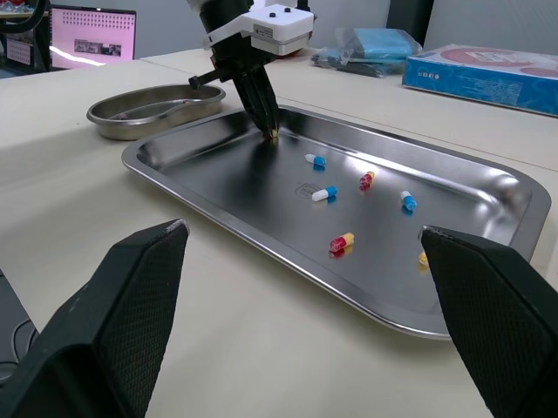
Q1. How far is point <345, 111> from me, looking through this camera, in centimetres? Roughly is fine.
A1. 49 centimetres

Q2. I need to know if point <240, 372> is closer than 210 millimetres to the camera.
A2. Yes

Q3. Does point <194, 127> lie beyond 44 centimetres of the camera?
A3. No

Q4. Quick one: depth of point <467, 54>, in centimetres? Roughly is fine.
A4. 61 centimetres

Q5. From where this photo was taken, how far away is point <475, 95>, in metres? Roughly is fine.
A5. 0.53 metres

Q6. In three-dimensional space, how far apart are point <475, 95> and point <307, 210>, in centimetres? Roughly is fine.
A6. 43 centimetres

